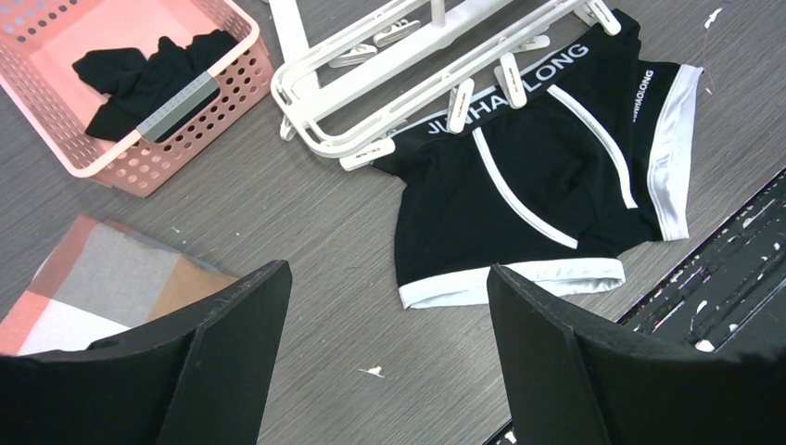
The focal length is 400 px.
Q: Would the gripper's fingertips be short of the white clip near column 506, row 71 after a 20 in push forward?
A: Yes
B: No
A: B: No
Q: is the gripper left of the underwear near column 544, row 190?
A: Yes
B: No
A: A: Yes
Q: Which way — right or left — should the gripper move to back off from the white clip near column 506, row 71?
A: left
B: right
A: A: left
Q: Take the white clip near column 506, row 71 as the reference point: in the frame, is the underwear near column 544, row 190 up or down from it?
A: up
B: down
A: B: down
